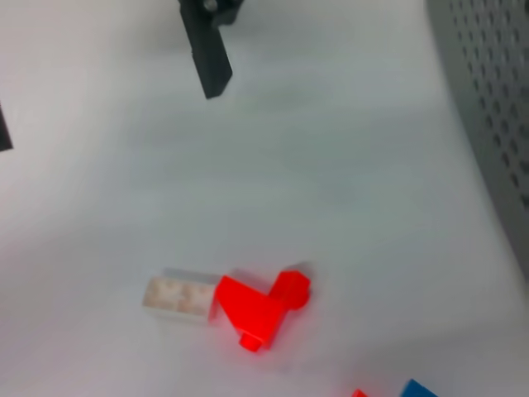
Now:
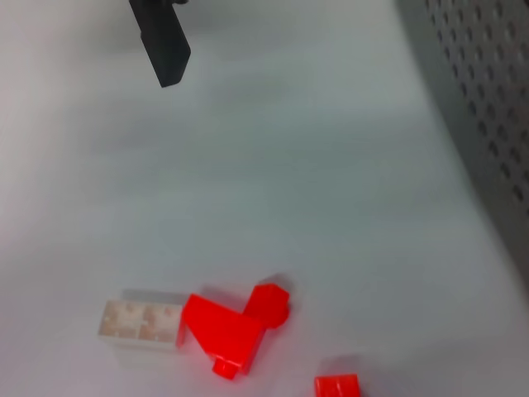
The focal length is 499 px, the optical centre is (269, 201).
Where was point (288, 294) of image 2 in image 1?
[309, 280]
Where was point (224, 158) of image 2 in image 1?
[256, 153]
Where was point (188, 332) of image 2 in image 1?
[219, 309]
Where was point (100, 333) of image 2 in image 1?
[143, 304]
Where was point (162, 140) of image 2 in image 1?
[201, 136]
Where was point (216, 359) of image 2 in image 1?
[243, 333]
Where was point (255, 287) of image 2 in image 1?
[280, 273]
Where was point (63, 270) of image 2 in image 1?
[113, 251]
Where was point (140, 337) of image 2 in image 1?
[177, 309]
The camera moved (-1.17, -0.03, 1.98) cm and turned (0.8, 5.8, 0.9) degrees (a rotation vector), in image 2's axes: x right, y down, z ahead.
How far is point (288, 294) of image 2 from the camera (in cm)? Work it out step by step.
In image 1: (309, 280)
Lens distortion: small
With the camera's turn undone = (309, 280) rotated by (-0.8, -5.8, -0.9) degrees = (260, 287)
Shift in x = 260 − 288 = -28 px
Pixels from centre = 260 − 269 = -9 px
Depth = (focal length × move right − pixels from centre × move ahead) ÷ shift = (499 × (-1.17) − (-9) × 1.98) ÷ (-28) = (-583.83 − (-17.82)) ÷ (-28) = -566.01 ÷ (-28) = 20.2 cm
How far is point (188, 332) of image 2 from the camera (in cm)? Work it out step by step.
In image 1: (219, 309)
Lens distortion: small
With the camera's turn undone = (219, 309) rotated by (-0.8, -5.8, -0.9) degrees = (169, 319)
Shift in x = 169 − 188 = -19 px
Pixels from centre = 169 − 269 = -100 px
Depth = (focal length × move right − pixels from centre × move ahead) ÷ shift = (499 × (-1.17) − (-100) × 1.98) ÷ (-19) = (-583.83 − (-198)) ÷ (-19) = -385.83 ÷ (-19) = 20.3 cm
